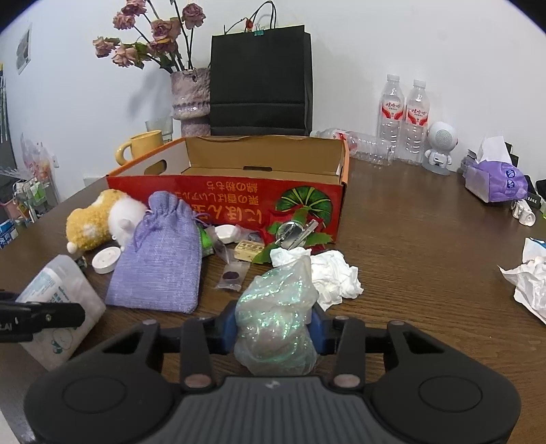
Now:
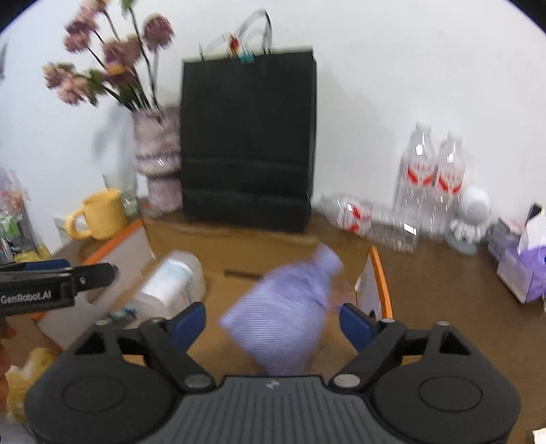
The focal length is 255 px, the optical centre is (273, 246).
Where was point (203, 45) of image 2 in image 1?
[227, 27]
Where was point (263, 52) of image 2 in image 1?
[270, 27]
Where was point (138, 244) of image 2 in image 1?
[180, 150]
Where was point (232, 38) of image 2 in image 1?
[248, 20]
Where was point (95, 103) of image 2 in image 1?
[141, 66]
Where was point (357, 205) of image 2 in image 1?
[343, 133]
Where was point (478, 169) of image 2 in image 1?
[446, 110]
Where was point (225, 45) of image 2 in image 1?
[243, 25]
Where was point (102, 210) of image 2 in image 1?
[147, 140]
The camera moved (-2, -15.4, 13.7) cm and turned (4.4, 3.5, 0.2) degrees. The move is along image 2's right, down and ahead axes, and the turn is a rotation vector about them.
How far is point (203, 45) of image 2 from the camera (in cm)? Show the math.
In image 1: (227, 27)
Lens distortion: too large to triangulate
Depth by eye ~ 42.3 cm
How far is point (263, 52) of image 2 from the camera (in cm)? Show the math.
In image 1: (270, 27)
Lens distortion: too large to triangulate
Depth by eye ~ 33.5 cm
